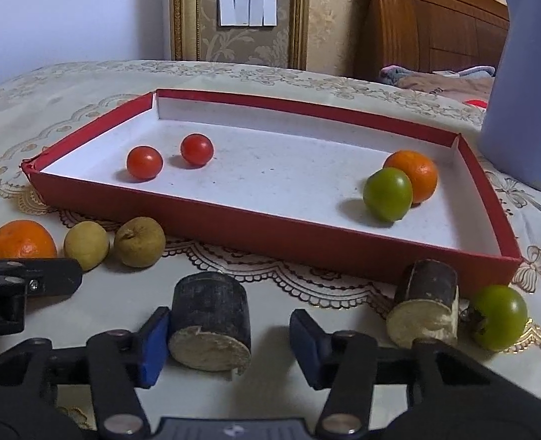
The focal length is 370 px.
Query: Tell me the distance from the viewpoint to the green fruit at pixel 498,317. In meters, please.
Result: Maybe 0.153 m.
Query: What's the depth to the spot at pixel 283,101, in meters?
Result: Roughly 0.356 m from the viewpoint.
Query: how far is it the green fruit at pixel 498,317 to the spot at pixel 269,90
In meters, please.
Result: roughly 0.440 m
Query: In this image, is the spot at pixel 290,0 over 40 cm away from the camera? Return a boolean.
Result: True
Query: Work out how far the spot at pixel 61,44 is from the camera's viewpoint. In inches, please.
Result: It's roughly 32.4 in from the lens.
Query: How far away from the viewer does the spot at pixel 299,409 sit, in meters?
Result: Its depth is about 0.139 m.
